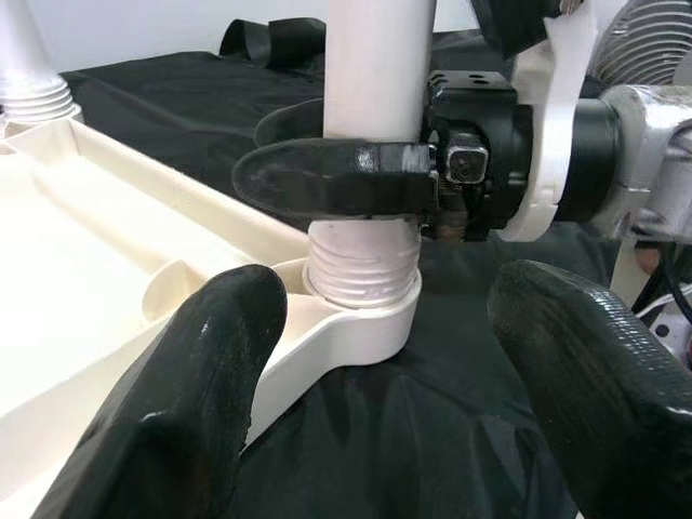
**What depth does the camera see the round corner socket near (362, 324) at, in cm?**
I'd estimate 20.7 centimetres.

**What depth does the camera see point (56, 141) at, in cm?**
I'd estimate 31.7 centimetres.

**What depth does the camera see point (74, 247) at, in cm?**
I'd estimate 28.2 centimetres.

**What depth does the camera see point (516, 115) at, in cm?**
I'd estimate 13.9 centimetres.

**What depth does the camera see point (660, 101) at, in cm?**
I'd estimate 14.1 centimetres.

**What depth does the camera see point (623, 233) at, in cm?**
I'd estimate 15.7 centimetres.

